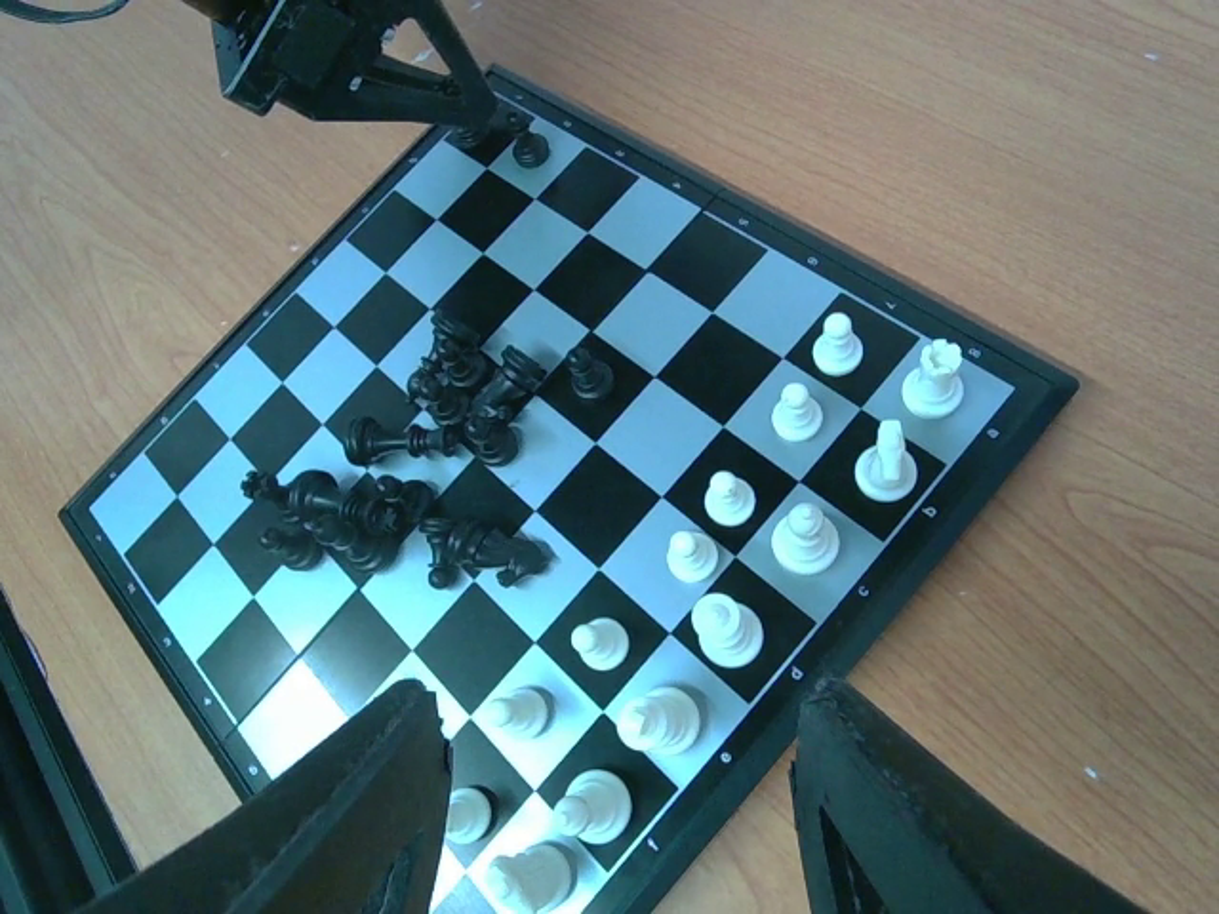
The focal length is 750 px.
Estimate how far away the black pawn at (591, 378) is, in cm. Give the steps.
True span ≈ 2.0 cm
Edge pixels: (568, 355), (607, 394)
Apparent span = √((607 - 568)² + (394 - 355)²) = 55 px
Distance from the camera = focal length · true span / apparent span = 750 · 2.0 / 55 = 27.3 cm
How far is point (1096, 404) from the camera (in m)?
0.24
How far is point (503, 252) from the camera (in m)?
0.30
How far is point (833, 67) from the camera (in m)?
0.31
